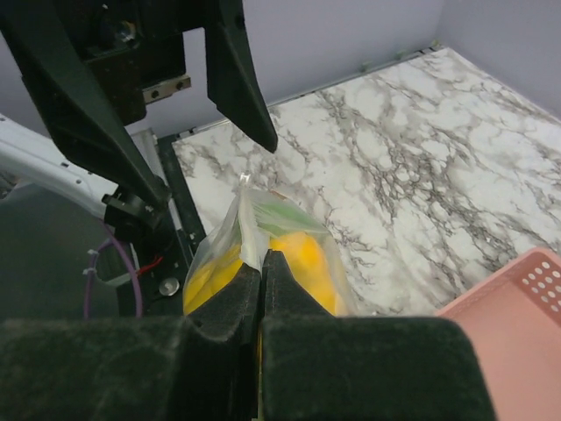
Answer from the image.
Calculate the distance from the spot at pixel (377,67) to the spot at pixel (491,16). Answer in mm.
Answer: around 250 mm
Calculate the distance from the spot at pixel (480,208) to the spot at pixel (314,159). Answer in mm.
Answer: around 299 mm
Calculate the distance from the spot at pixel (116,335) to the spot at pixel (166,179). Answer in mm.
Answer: around 665 mm
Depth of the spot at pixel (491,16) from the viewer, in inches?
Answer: around 28.5 in
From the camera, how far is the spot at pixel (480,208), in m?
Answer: around 0.566 m
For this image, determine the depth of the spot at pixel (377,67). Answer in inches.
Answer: around 33.0 in
